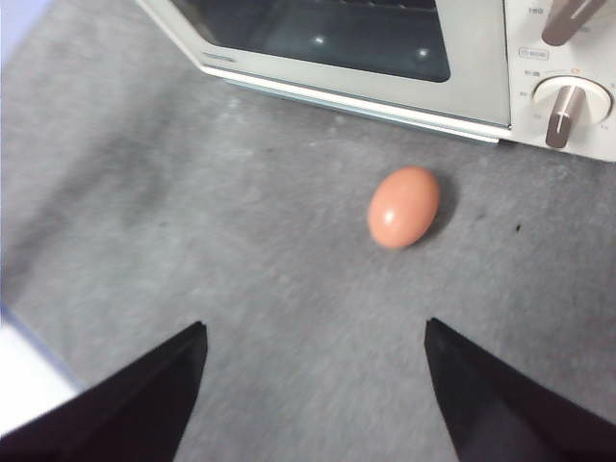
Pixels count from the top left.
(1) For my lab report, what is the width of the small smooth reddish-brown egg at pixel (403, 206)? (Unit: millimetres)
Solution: Looks like 44 mm.
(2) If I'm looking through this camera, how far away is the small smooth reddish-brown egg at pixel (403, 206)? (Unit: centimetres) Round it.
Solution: Its depth is about 28 cm.
